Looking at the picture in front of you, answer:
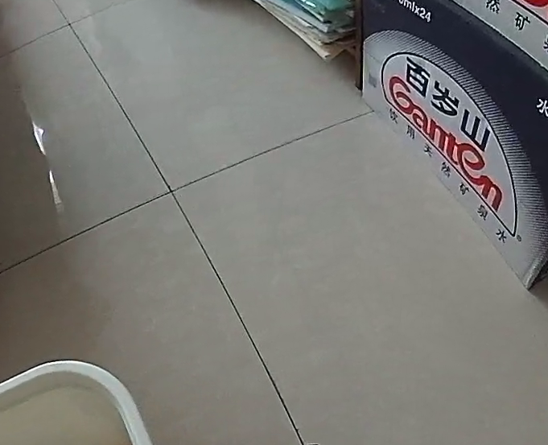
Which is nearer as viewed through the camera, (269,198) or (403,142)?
(269,198)

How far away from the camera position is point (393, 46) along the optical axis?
1.922ft

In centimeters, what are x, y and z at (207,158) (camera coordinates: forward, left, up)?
(67.0, 8.7, 8.8)

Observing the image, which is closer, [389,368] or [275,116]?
[389,368]

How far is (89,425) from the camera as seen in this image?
249 millimetres

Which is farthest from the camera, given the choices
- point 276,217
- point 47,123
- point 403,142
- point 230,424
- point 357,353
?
point 47,123

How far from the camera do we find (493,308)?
52.5 cm

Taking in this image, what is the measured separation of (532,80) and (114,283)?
0.50 meters

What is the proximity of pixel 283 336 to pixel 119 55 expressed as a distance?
61.5cm

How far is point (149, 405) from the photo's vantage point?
0.47 meters

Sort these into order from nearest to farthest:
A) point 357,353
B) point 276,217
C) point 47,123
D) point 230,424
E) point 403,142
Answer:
point 230,424 → point 357,353 → point 276,217 → point 403,142 → point 47,123

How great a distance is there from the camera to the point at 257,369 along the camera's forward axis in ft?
1.60

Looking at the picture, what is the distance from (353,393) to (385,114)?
1.293 ft

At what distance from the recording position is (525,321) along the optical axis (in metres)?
0.51

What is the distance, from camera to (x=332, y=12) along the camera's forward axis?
0.65m

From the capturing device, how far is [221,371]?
1.600 ft

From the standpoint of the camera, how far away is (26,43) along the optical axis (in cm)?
93.9

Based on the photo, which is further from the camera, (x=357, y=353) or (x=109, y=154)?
(x=109, y=154)

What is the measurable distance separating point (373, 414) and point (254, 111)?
1.484 feet

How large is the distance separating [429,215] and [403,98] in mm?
152

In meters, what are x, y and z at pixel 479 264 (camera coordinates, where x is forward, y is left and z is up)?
(0.559, -0.248, -0.037)

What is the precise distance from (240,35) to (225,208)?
404mm

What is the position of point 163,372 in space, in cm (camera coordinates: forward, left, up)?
(48.8, 11.2, -15.4)
